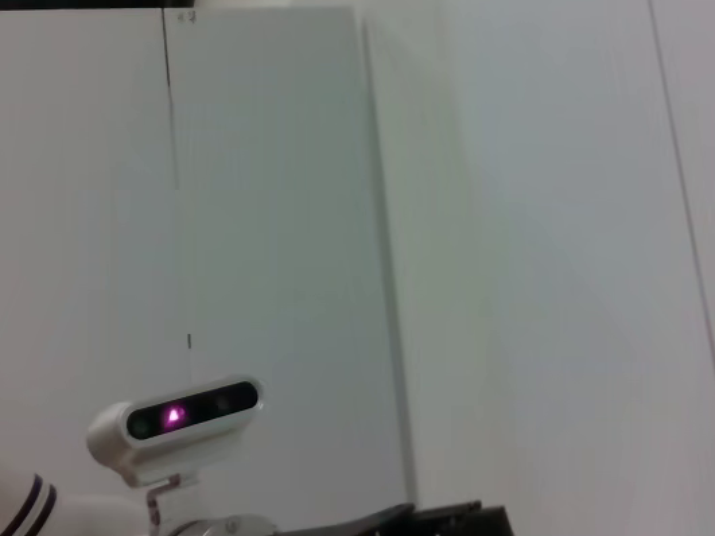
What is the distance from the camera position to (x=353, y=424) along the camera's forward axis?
4.712 ft

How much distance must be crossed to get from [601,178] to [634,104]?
0.283 ft

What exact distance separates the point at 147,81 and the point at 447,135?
58.0cm

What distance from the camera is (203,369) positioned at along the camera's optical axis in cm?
140.5

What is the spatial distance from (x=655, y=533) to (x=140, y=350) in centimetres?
89.4

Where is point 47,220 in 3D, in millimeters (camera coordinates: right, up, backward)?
(-527, 82, -1387)

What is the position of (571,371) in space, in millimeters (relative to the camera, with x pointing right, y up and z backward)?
(236, -114, -908)

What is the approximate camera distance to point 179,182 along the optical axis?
56.09 inches

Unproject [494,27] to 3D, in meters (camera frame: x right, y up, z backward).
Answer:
(0.170, 0.298, -1.014)

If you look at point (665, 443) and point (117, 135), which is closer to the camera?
point (665, 443)

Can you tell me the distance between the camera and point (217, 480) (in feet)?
4.57

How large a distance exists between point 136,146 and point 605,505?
96.6 centimetres

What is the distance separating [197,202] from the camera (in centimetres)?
142.7

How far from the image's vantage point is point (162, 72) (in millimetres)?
1436

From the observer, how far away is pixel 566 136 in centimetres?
88.4

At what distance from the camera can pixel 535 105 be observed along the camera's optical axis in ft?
3.08

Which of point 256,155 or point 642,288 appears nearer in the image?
point 642,288

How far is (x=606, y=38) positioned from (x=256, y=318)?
81.2 centimetres

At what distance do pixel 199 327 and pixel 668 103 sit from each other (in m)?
0.91

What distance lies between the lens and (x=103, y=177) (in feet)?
4.61

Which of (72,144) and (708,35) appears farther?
(72,144)
